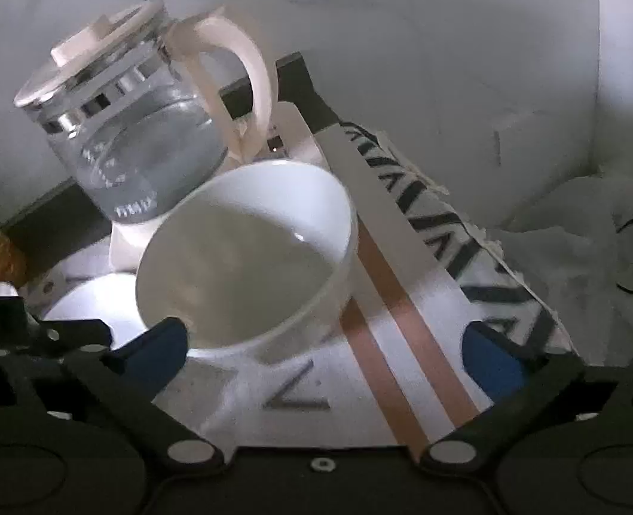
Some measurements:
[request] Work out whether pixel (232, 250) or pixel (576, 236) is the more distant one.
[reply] Pixel (576, 236)
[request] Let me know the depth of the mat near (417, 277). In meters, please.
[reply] Approximately 0.310 metres
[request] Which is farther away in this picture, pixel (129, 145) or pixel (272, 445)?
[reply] Pixel (129, 145)
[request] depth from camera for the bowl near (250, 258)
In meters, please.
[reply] Approximately 0.355 metres
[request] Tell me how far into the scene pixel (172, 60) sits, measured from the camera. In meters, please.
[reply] Approximately 0.312 metres
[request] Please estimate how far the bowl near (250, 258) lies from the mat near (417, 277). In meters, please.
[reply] Approximately 0.133 metres
